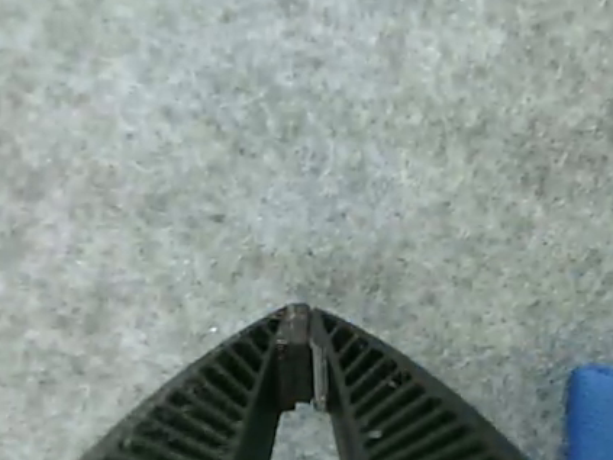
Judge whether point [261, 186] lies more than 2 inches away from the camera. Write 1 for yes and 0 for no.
1
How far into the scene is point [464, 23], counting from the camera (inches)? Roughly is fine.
5 inches
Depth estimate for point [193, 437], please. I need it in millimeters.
94 millimeters
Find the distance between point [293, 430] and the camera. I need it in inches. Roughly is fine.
5 inches
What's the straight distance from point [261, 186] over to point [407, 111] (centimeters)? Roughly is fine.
3 centimeters
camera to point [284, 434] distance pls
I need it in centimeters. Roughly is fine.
14 centimeters
